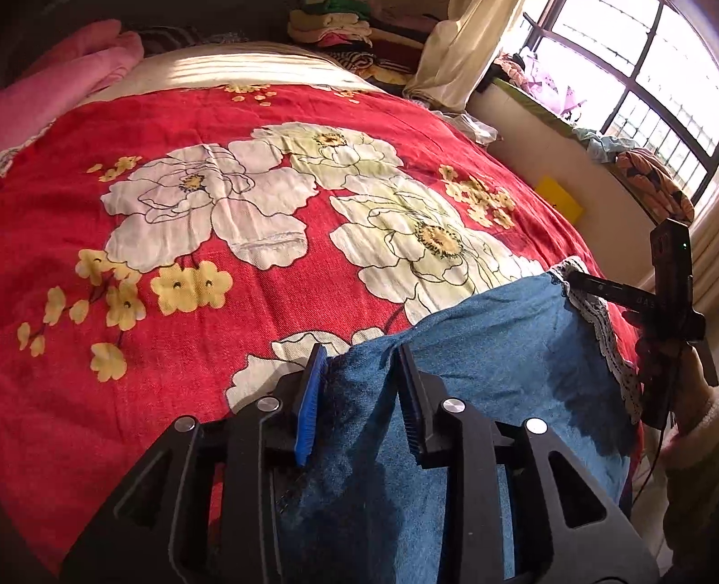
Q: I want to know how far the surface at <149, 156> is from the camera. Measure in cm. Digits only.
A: 17.6
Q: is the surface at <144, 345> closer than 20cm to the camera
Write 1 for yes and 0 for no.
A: 1
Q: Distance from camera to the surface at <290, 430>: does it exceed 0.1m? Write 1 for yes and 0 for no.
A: 0
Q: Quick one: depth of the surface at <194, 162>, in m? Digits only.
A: 0.179
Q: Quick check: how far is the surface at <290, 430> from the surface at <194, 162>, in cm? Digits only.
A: 21.3
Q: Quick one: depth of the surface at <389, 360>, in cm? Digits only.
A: 12.4
